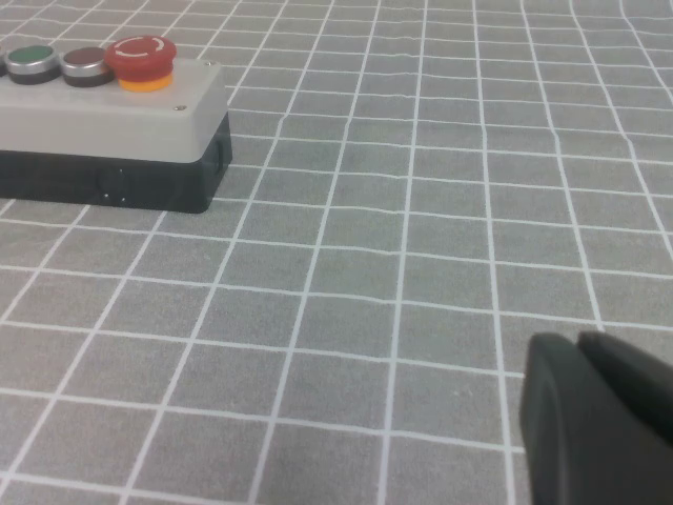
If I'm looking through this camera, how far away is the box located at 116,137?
Its depth is about 36.0cm.
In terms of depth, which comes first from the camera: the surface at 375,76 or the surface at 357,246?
Pretty sure it's the surface at 357,246.
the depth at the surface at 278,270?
Looks like 34.0cm.
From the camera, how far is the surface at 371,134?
Roughly 45.0cm from the viewpoint.
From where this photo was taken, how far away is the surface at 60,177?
That's 38.4cm.
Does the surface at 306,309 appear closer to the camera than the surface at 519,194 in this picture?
Yes
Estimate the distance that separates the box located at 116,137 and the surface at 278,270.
I'd say 12.1cm.
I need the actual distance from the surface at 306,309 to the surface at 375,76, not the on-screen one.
27.5cm
